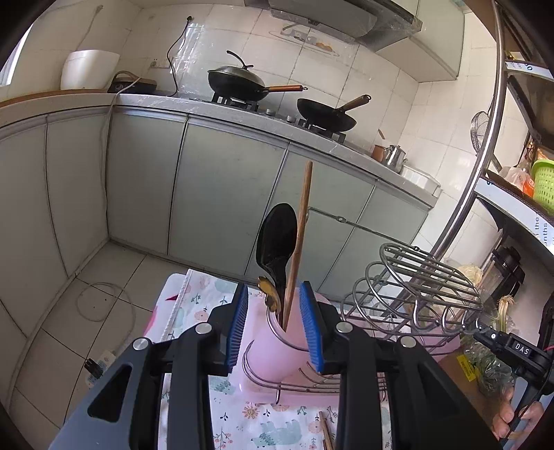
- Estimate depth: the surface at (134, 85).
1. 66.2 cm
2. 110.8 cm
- 1
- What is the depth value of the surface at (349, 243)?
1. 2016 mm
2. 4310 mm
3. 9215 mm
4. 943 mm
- 4
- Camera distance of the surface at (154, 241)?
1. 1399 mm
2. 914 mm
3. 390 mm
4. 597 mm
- 2
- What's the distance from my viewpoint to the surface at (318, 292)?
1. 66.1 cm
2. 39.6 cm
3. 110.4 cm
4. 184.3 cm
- 3
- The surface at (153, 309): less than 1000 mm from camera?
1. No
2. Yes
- 2
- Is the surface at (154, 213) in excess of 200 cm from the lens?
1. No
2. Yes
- 1
